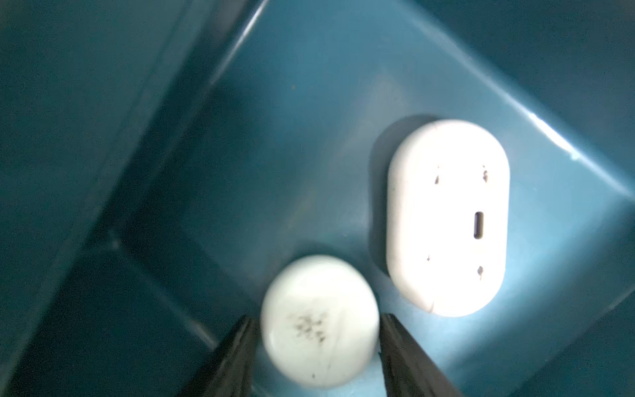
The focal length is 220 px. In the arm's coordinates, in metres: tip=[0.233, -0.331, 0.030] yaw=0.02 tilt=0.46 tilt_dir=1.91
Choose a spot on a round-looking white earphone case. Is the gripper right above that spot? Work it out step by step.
Round-looking white earphone case: pixel (319, 319)
Going straight down, the gripper lands at: (317, 323)
Offset right in the image ≈ 0.002 m
Offset up in the image ≈ 0.008 m
Image right, in the arm's axes = (cos(yaw), sin(yaw)) = (cos(0.02), sin(0.02)) = (1.000, 0.020)
Image up, in the arm's axes = (-sin(yaw), cos(yaw)) = (-0.020, 1.000)
Move = offset right * image right + offset up * image up = 0.002 * (1.000, 0.020) + 0.008 * (-0.020, 1.000) = (0.002, 0.008) m
Target = tip + move = (0.233, -0.331) + (0.002, 0.008) = (0.235, -0.323) m
Distance to move = sqrt(0.002^2 + 0.008^2) = 0.008 m
Lined up (within 0.02 m)? 0.008 < 0.02, so yes
